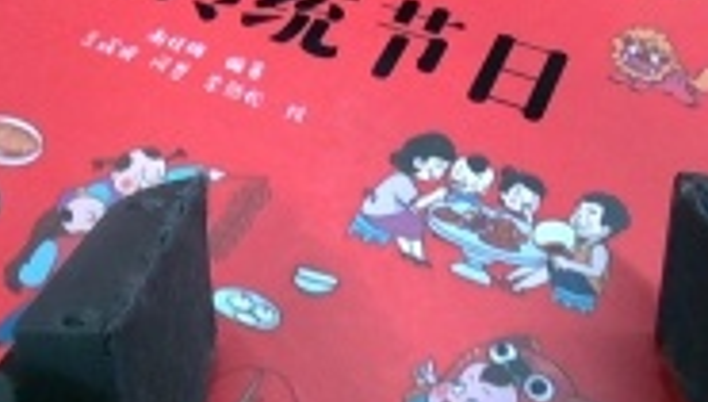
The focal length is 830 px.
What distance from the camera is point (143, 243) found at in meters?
0.077

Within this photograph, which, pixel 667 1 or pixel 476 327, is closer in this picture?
pixel 476 327

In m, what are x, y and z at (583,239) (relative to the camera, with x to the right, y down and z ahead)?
(0.032, 0.005, 0.115)

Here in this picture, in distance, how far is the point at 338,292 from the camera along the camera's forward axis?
4.44 inches

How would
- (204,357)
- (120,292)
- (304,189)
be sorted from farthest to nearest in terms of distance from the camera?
(304,189)
(204,357)
(120,292)

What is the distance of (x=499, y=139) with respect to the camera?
0.410 feet

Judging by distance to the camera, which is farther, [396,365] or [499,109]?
[499,109]

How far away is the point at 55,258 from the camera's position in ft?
0.387

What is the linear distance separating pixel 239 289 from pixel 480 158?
1.57 inches

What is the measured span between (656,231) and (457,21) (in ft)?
0.158

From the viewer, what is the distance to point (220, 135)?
0.128 m

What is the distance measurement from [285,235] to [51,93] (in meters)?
0.048

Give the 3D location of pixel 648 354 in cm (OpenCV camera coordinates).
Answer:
(3.8, 2.0, 10.6)

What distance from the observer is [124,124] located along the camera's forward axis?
0.427ft

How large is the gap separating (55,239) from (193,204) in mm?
42

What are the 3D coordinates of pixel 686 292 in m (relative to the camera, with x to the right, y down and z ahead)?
(0.035, 0.010, 0.087)

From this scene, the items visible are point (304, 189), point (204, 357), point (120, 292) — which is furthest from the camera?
point (304, 189)

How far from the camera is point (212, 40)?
13.9 centimetres

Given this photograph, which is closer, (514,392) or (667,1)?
(514,392)

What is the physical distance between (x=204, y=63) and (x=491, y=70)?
0.153 ft

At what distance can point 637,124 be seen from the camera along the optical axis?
0.411ft

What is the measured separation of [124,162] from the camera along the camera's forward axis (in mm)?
126

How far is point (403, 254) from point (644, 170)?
3.8cm
